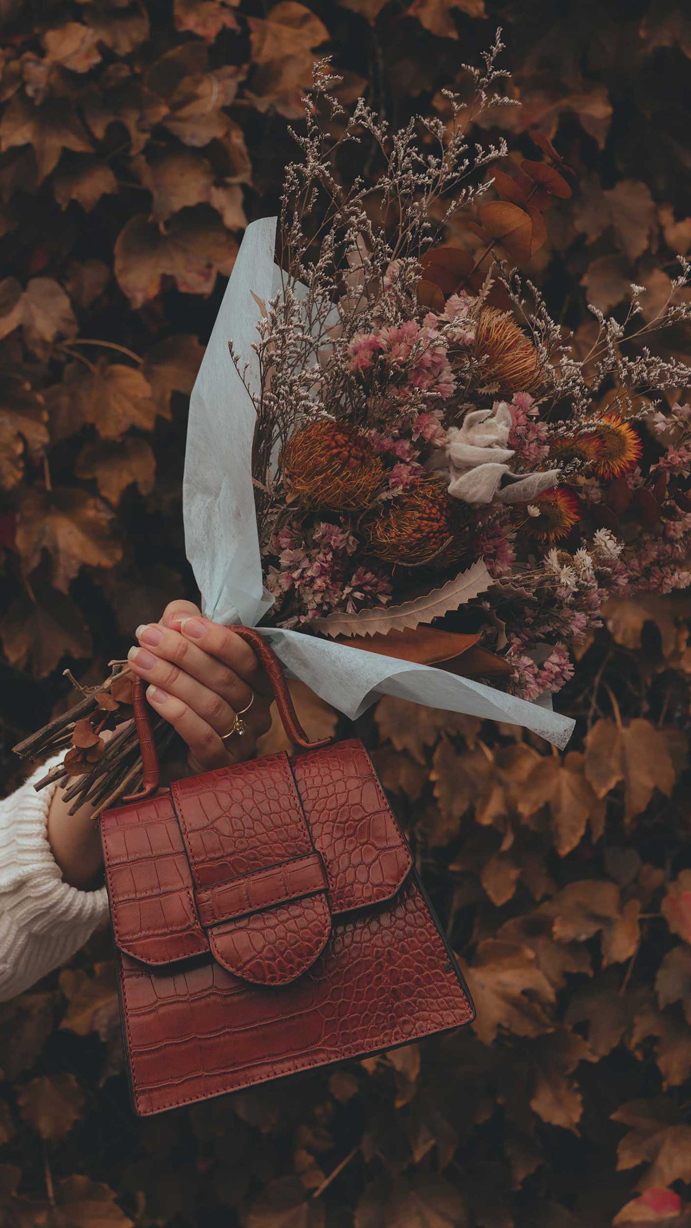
**Based on this photo, what's the distance between the brown crocodile leather handbag at (267, 919) and the handbag flap at (252, 862)?
A) 0.022 m
B) 0.034 m
C) 0.014 m
D) 0.009 m**
B)

**how far away is pixel (415, 924) from the camera in this shot
A) 0.707 m
B) 1.389 m**
A)

**Say the depth of the handbag top handle at (278, 695).
A) 0.389 m
B) 0.747 m
C) 1.435 m**
B)

**camera to the white tissue paper wrapping at (239, 527) distance pls
A) 1.452 m
B) 2.793 m
C) 0.755 m**
C)

